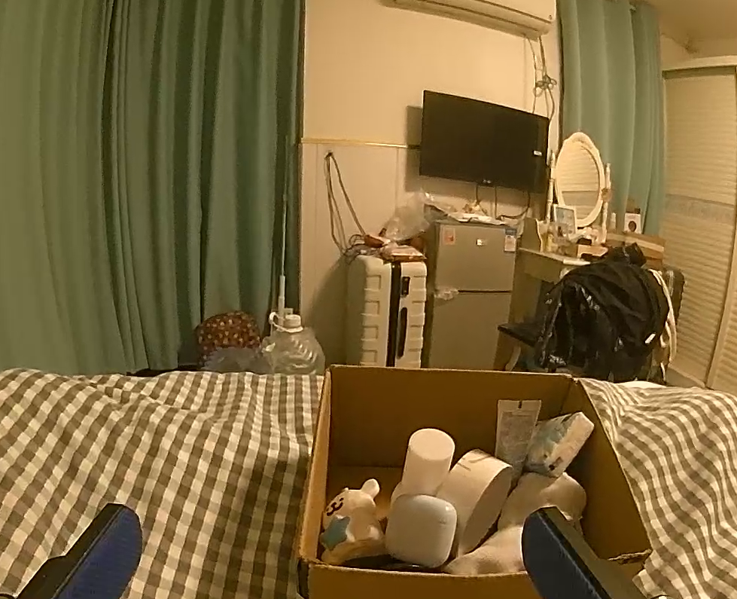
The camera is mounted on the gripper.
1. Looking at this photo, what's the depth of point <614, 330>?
Looks like 1.297 metres.
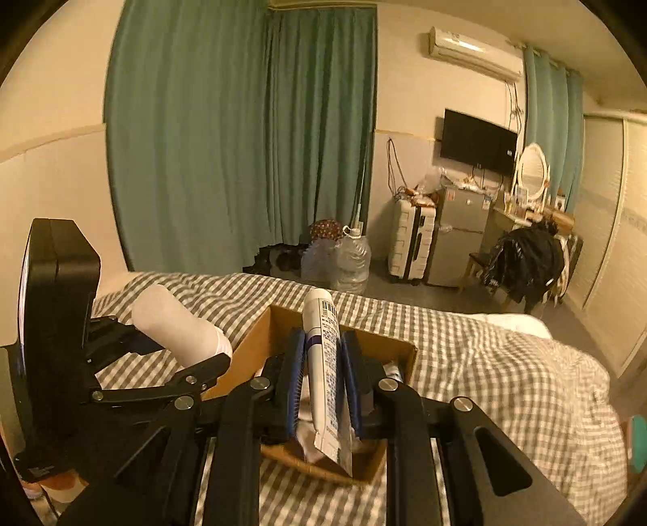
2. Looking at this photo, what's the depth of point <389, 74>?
Looks like 1.542 metres.
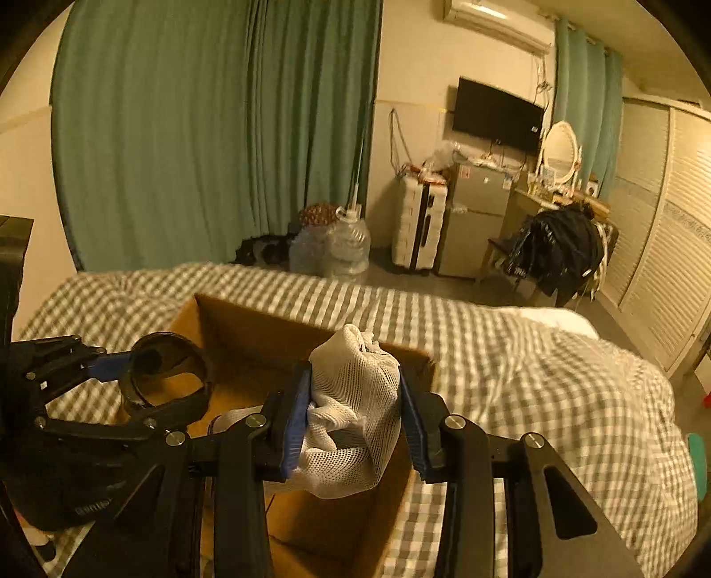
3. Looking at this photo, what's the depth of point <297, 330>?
Looks like 0.204 metres.
